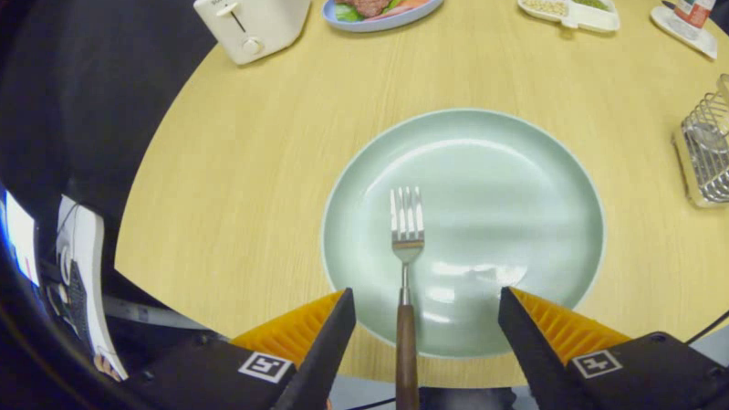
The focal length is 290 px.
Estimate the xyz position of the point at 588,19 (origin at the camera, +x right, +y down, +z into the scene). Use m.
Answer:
(0.290, -0.288, 0.231)

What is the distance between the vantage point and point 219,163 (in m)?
0.320

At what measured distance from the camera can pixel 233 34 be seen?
1.029 ft

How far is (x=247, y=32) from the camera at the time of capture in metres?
0.318

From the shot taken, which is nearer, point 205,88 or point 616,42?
point 616,42

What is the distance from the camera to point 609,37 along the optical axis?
0.744ft

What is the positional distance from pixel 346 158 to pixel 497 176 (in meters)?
0.134

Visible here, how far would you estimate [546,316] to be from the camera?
3.98 inches

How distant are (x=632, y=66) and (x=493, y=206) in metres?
0.296

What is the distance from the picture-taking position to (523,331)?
10.1 cm

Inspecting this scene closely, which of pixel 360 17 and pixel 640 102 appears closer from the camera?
pixel 640 102

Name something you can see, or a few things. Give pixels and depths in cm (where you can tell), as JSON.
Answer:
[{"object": "divided dish", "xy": [568, 5], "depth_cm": 24.6}, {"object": "pale green plate", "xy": [516, 198], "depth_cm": 19.7}, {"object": "fork", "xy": [406, 271], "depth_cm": 20.0}, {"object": "white toaster", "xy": [254, 6], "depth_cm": 27.9}, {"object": "table", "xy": [234, 162], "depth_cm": 31.3}, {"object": "wire cutlery holder", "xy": [722, 148]}]

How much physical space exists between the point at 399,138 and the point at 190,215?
0.871ft

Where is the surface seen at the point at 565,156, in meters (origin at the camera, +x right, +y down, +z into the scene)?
(0.146, -0.038, 0.177)

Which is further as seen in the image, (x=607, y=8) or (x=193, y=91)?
(x=193, y=91)

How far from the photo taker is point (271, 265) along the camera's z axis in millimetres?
250

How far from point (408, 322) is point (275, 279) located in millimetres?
129

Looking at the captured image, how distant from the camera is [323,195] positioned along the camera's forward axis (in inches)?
10.19
